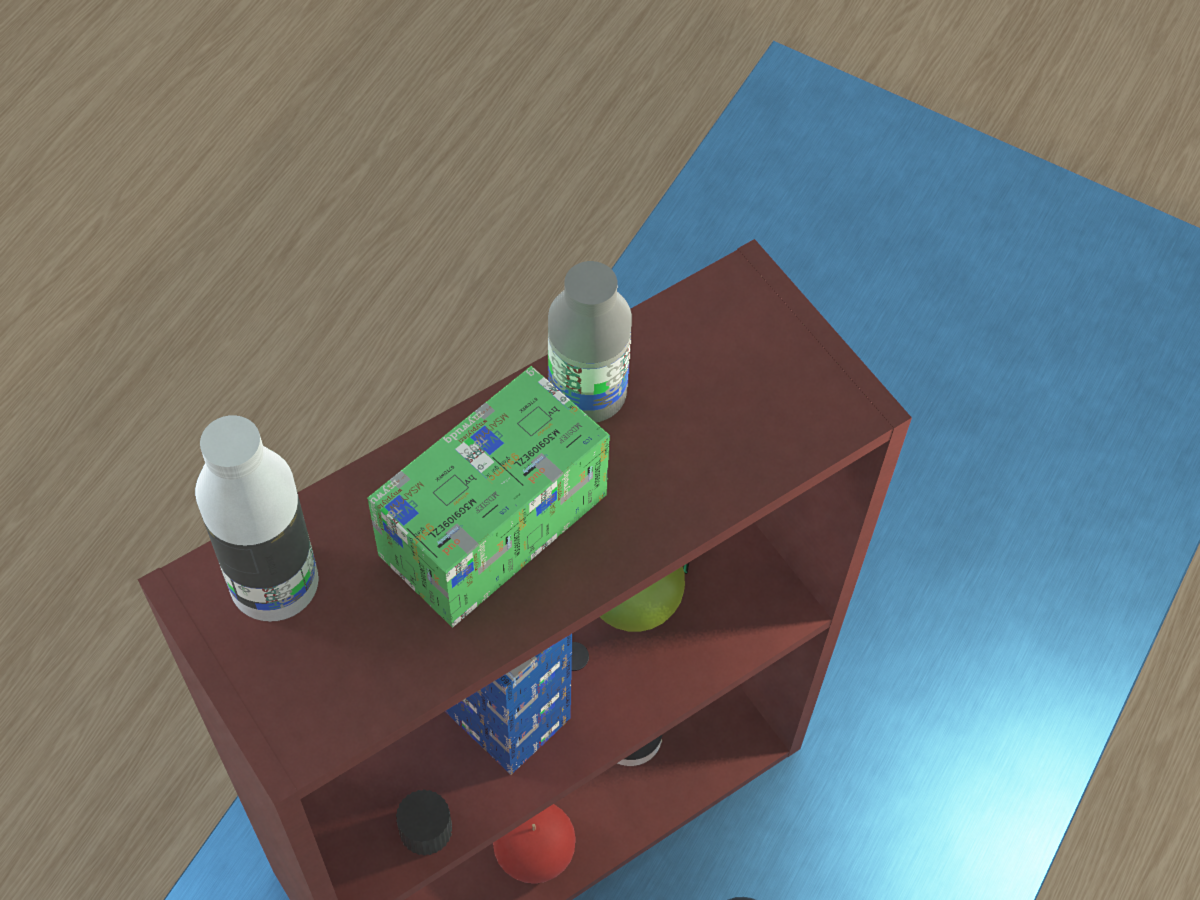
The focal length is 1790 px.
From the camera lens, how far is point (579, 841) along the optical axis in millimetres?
1549

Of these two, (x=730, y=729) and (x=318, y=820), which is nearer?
(x=318, y=820)

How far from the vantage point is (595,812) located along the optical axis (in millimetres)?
1562

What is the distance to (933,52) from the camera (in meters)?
2.926

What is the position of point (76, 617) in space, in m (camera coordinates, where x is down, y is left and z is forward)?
(0.224, 0.699, 2.394)

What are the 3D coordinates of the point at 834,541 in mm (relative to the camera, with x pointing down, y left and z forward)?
(65, -166, 1271)

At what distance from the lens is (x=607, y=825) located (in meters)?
1.557

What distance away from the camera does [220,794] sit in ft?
7.470

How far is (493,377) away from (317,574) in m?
1.565

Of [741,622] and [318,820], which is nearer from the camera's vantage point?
[318,820]

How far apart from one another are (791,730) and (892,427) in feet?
1.721

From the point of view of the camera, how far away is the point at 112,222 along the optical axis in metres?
2.720

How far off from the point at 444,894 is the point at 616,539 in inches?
22.94

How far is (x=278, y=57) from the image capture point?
289.0 centimetres

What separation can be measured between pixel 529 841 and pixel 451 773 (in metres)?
0.227

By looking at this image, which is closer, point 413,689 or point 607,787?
point 413,689

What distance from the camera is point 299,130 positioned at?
2.816m
